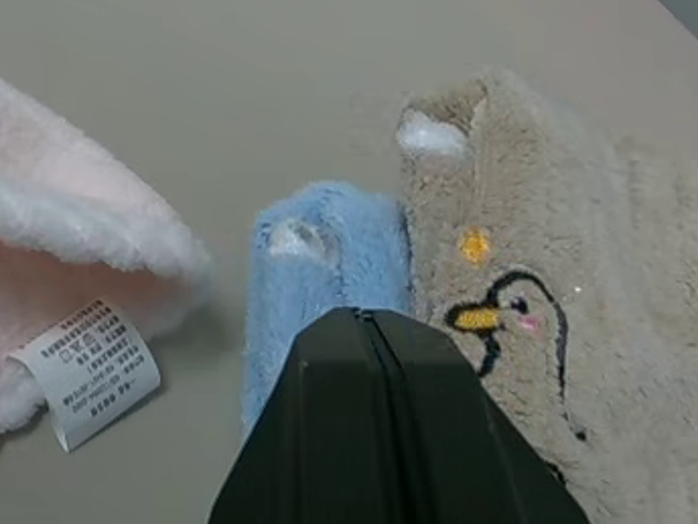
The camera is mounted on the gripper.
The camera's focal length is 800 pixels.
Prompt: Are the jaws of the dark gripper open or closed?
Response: Closed, or nearly so

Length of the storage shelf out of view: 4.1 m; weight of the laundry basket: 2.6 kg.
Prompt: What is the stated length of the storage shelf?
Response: 4.1 m

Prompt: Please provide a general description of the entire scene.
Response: Three soft, fuzzy cloth items, one pink, one blue and one beige, lie on a plain greyish surface. The pink item has a white printed label, and the beige one bears an embroidered cartoon design. A dark gripper extends into the view from the bottom edge, in front of the blue and beige items.

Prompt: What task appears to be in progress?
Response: The gripper appears to be handling or arranging soft cloths on a flat surface.

Prompt: the spot at 556,512 further from lens than the blue cloth at 313,265
Reply YES or NO.
Response: NO

